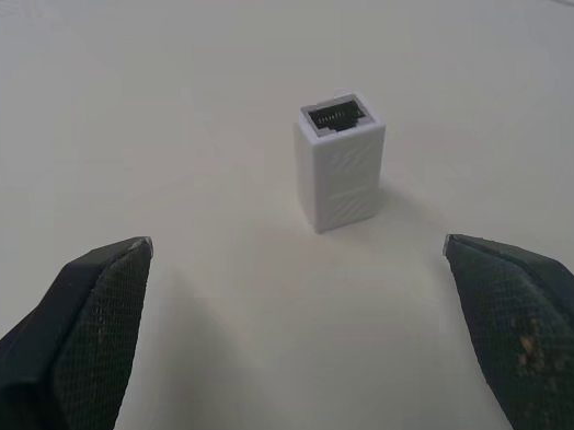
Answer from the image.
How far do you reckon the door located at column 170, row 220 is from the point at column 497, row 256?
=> can't see any door
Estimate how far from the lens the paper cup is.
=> can't see any paper cup
